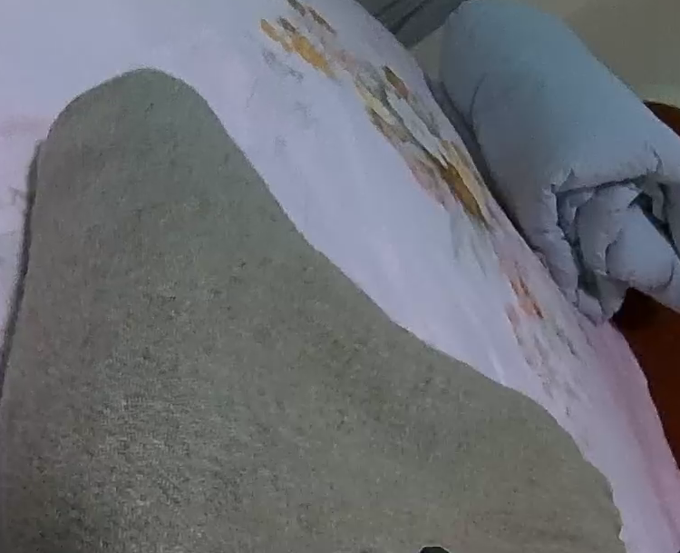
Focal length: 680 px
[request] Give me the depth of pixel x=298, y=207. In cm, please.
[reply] I'd estimate 36.2 cm.
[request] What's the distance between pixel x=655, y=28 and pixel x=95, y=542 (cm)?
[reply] Somewhere around 206.4 cm.
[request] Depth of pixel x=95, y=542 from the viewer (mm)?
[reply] Pixel x=95, y=542 sits about 105 mm away.
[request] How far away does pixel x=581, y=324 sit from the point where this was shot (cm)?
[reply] It's 111.4 cm away.
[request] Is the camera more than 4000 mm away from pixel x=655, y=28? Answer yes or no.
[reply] No
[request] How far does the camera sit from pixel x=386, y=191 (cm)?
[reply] Pixel x=386, y=191 sits about 53.0 cm away.
